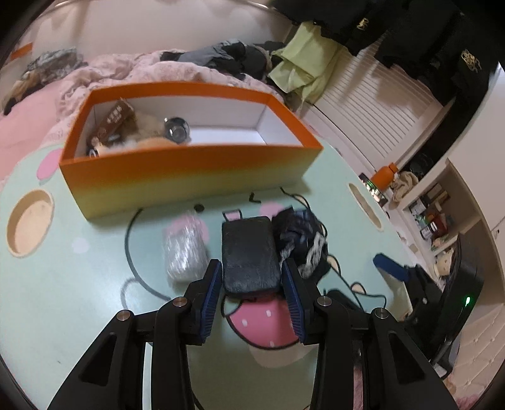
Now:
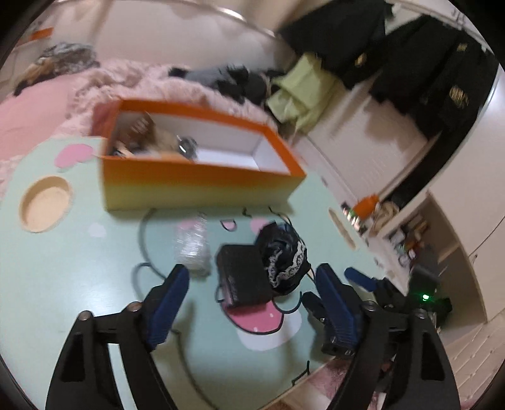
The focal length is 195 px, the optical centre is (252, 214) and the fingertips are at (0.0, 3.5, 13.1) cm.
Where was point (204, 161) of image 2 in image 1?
[198, 143]
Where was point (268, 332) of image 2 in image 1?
[285, 345]
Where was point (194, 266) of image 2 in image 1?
[189, 273]
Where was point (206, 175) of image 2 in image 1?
[202, 159]
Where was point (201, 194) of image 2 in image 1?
[197, 184]
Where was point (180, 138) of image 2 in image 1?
[168, 121]
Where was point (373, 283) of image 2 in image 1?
[406, 272]
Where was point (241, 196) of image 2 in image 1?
[247, 179]
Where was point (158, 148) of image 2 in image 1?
[140, 137]
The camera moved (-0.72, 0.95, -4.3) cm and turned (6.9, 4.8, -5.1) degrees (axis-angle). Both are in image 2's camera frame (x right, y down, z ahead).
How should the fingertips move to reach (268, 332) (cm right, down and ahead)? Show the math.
Same point in image 1: (285, 345)
Lens distortion: too large to triangulate
Depth: about 16.0 cm
Right of the camera: about 1.5 cm
Down from the camera: about 11.3 cm
Offset = (right, down, depth) - fingertips = (1.5, 11.3, 16.0) - (0.0, 3.5, 13.1) = (1.5, 7.8, 2.9) cm
Is that point where the fingertips would close? no
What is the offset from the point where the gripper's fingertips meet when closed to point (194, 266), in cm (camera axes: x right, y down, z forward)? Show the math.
Same point in image 1: (189, 273)
Lens distortion: small
Corrected for the turn = (189, 273) rotated by (-6.9, -4.8, 5.1) degrees = (161, 295)
Shift in x = 161 - 194 = -33 px
Pixels from centre = 161 - 252 = -91 px
Depth = (focal length * move right - pixels from centre * move ahead) / shift = (195 * (-0.72) - (-91) * (-4.3)) / (-33) = (-140.4 - 391.3) / (-33) = -531.7 / (-33) = 16.1 cm
Right of the camera: about -5.1 cm
Down from the camera: about 4.5 cm
Offset = (right, down, depth) - fingertips = (-5.1, 4.5, 16.1) - (0.0, 3.5, 13.1) = (-5.1, 1.0, 3.0) cm
Is that point where the fingertips would close? no
